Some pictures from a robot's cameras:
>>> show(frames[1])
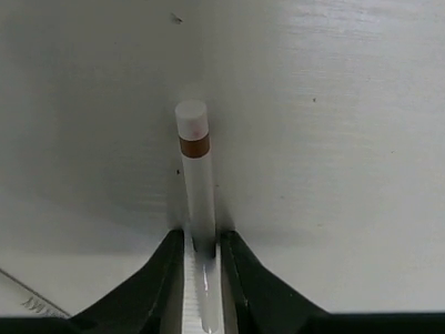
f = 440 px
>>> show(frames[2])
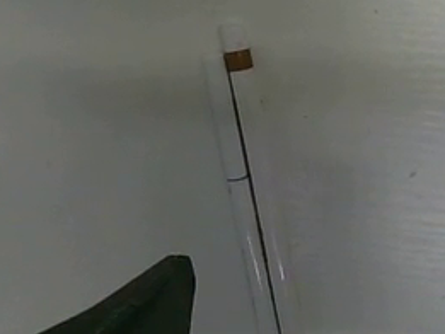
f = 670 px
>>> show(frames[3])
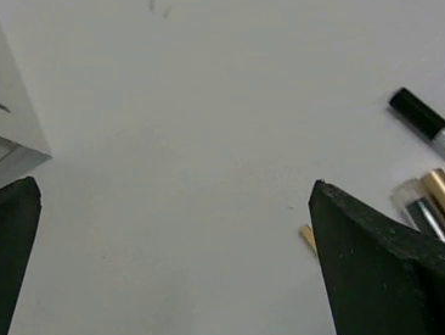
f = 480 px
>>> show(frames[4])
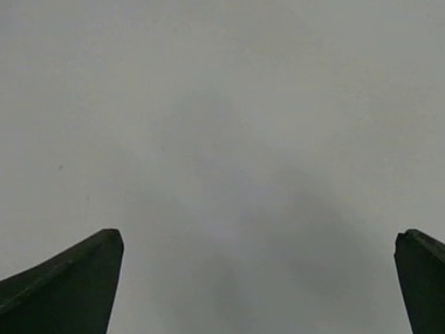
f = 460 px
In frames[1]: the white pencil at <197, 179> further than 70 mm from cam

yes

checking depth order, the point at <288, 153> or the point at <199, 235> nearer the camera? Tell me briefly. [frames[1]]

Closer: the point at <288, 153>

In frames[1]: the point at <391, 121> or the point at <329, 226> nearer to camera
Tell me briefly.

The point at <391, 121> is closer to the camera.

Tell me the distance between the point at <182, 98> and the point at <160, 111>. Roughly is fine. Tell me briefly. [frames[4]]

About 20 mm apart.

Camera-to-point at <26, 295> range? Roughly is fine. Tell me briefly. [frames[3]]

That's 347 mm.

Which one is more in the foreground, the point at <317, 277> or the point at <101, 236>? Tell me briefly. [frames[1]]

The point at <101, 236> is closer to the camera.

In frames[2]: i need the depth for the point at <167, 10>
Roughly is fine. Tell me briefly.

About 207 mm from the camera.

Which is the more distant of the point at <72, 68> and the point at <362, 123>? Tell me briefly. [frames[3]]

I'd go with the point at <72, 68>.

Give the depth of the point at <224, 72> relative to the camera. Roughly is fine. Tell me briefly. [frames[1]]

About 97 mm.

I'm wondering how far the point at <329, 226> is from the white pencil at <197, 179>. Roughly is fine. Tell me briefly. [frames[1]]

51 mm or so.

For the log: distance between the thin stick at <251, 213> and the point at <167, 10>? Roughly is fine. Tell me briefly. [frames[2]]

The distance is about 69 mm.

